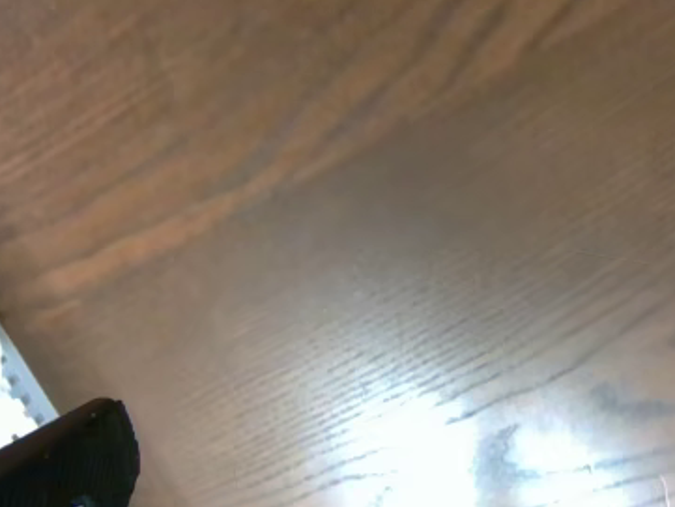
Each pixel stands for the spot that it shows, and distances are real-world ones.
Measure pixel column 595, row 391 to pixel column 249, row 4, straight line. Roughly 283 millimetres.
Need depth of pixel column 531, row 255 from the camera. Roughly 320 millimetres.
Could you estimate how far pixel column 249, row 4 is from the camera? Roughly 316 millimetres.
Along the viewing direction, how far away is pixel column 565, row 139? Roughly 302 millimetres.
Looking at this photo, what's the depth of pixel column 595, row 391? Roughly 332 millimetres.
